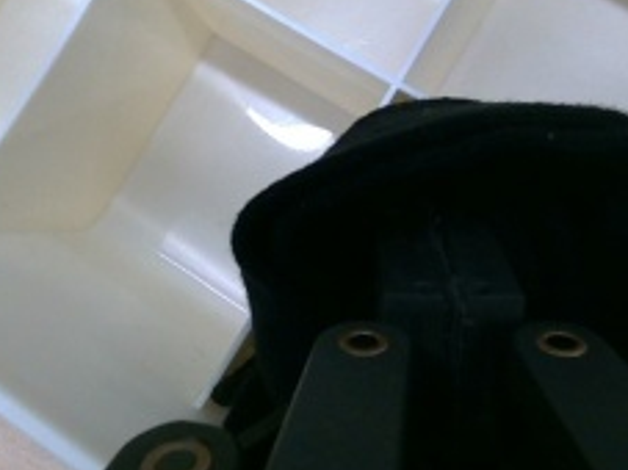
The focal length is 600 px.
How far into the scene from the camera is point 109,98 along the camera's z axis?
132 millimetres

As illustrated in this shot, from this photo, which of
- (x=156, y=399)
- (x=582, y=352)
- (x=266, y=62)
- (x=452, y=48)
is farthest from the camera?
(x=266, y=62)

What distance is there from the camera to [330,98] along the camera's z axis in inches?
5.73

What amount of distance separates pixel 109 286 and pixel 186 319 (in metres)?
0.02

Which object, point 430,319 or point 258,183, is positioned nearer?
point 430,319

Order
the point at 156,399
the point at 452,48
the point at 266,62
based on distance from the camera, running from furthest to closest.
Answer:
1. the point at 266,62
2. the point at 452,48
3. the point at 156,399

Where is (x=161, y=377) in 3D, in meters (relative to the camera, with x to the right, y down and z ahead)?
(-0.027, 0.025, 0.111)

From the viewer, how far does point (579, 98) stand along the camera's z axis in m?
0.14

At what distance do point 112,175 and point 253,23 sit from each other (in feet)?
0.19

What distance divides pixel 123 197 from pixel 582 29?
0.400 feet

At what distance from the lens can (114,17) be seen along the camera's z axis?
0.12m

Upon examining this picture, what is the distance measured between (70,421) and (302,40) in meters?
0.07

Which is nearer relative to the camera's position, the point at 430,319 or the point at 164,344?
the point at 430,319

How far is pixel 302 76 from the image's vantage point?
0.454 feet

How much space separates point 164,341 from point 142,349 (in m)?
0.01

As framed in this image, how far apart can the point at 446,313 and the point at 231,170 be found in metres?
0.09

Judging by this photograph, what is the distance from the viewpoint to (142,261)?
0.16 m

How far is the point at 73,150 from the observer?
132 mm

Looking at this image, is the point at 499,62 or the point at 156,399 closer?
the point at 156,399

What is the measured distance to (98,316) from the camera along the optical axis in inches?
4.74

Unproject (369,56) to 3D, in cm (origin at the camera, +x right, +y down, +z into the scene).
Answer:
(1.4, -4.5, 14.8)

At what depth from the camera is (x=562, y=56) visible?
0.456 ft

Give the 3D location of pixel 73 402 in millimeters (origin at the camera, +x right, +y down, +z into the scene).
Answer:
(-32, 22, 85)
